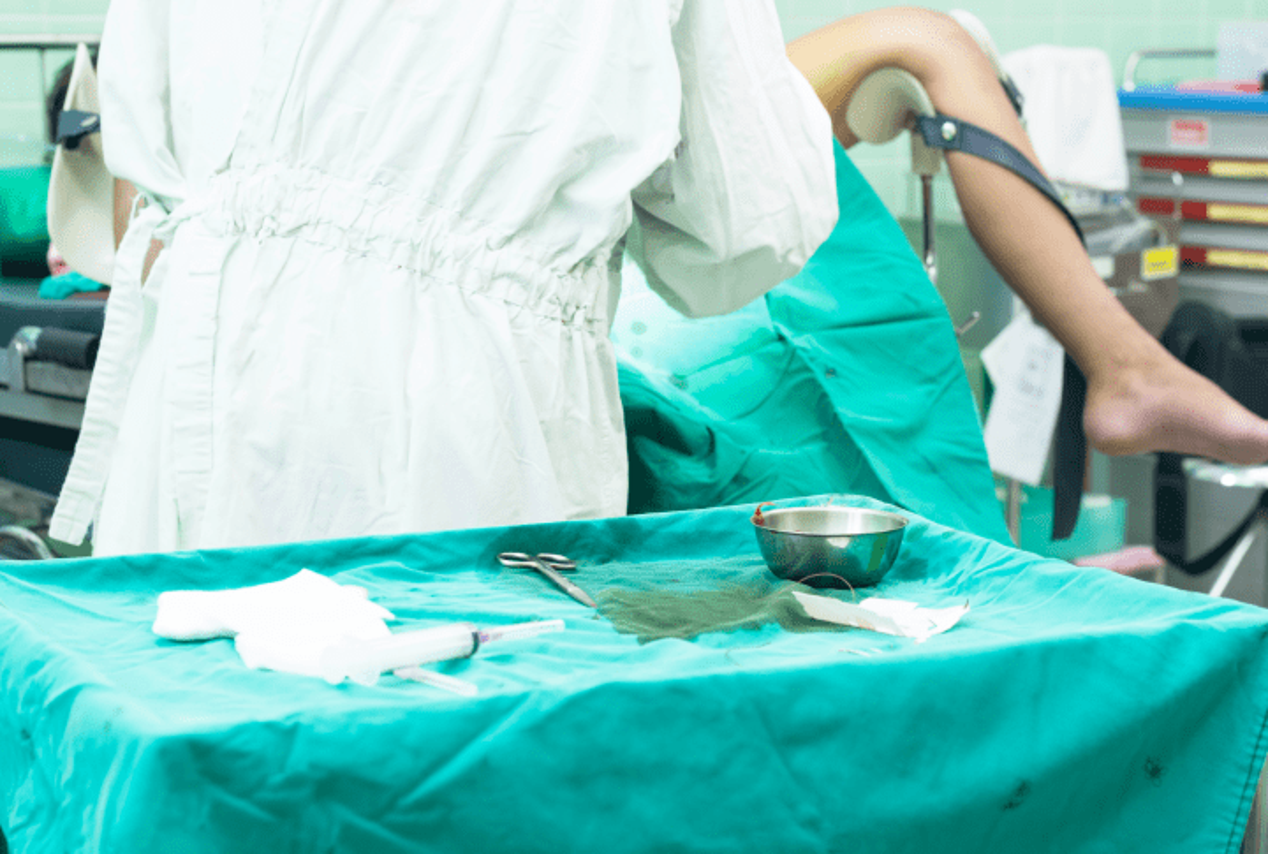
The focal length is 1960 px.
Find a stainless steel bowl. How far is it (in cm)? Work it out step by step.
Pixel: (830, 544)
Edges: (758, 541), (899, 546)
Apparent span = √((899 − 758)² + (546 − 541)²) = 141 px
Physical span ≈ 11.0 cm
Depth = focal length × physical span / apparent span = 1960 × 11.0 / 141 = 152.9 cm
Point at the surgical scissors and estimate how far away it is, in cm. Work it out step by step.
Pixel: (548, 571)
Edges: (504, 552), (597, 606)
Apparent span = √((597 − 504)² + (606 − 552)²) = 108 px
Physical span ≈ 8.7 cm
Depth = focal length × physical span / apparent span = 1960 × 8.7 / 108 = 157.9 cm
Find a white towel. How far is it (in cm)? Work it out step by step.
Pixel: (275, 620)
Edges: (155, 618), (393, 618)
Apparent span = 393 − 155 = 238 px
Physical span ≈ 16.7 cm
Depth = focal length × physical span / apparent span = 1960 × 16.7 / 238 = 137.5 cm
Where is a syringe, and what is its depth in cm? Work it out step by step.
Pixel: (418, 648)
Edges: (321, 668), (562, 620)
Apparent span = √((562 − 321)² + (668 − 620)²) = 246 px
Physical span ≈ 16.5 cm
Depth = focal length × physical span / apparent span = 1960 × 16.5 / 246 = 131.5 cm
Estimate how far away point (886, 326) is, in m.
2.644
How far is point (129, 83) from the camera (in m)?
1.908
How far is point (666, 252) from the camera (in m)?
1.991
